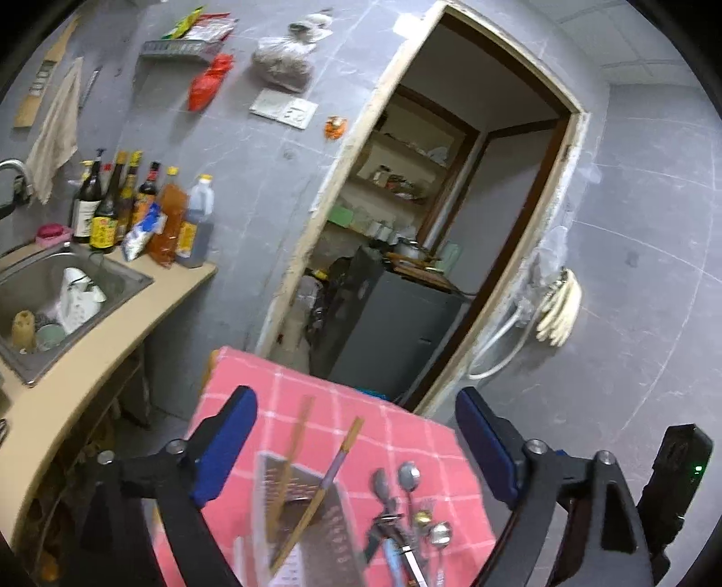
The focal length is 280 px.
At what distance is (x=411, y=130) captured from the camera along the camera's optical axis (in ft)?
5.815

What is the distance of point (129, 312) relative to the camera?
401 millimetres

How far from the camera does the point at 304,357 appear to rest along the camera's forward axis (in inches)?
74.60

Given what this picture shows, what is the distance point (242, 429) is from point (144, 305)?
518 millimetres

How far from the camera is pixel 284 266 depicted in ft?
2.607

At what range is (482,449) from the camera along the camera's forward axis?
88 millimetres

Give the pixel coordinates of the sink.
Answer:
(67, 288)

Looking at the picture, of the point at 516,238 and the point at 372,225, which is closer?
the point at 516,238

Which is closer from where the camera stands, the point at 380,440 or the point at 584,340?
the point at 380,440

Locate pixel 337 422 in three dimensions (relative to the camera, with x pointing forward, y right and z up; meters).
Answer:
(0.422, -0.031, -0.173)

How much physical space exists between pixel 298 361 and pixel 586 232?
176.4 centimetres

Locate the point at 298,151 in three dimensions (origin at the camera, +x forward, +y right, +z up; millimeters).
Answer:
(655, -161, 446)

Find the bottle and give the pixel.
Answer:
(101, 217)

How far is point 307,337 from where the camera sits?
6.599 feet

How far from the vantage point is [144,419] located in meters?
0.826

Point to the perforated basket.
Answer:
(316,533)

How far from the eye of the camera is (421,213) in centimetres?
205.5

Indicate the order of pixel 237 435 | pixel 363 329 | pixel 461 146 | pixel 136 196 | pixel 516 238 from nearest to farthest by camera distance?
1. pixel 237 435
2. pixel 136 196
3. pixel 516 238
4. pixel 363 329
5. pixel 461 146

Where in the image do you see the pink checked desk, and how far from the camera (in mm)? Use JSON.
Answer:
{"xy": [405, 432], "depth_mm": 492}

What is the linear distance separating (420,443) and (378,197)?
189.9cm

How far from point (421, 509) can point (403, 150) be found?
220.2cm
